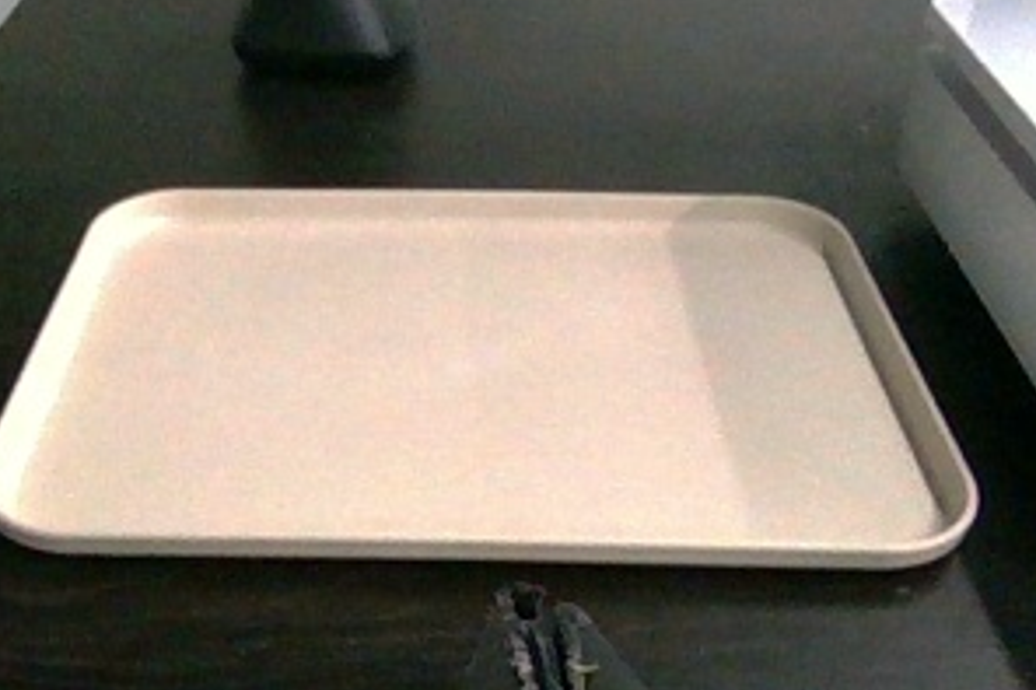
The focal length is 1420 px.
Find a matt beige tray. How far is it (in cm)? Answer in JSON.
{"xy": [316, 373], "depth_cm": 49.7}
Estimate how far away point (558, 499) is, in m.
0.434
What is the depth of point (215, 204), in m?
0.588
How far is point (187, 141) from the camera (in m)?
0.661
